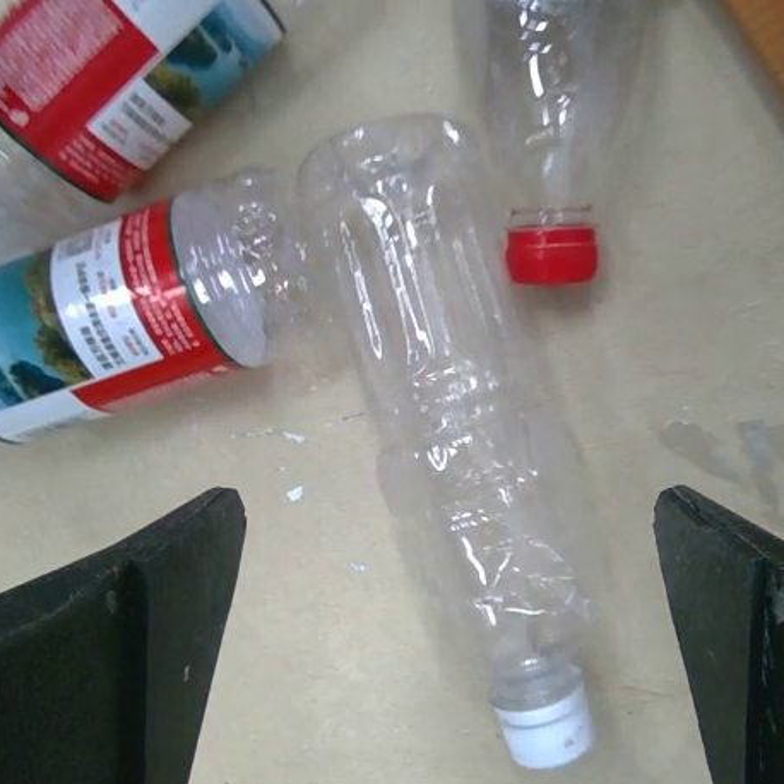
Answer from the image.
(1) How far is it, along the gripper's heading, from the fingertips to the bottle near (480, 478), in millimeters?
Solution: I'd say 60 millimeters.
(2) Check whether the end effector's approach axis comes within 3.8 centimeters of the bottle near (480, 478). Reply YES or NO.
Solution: NO.
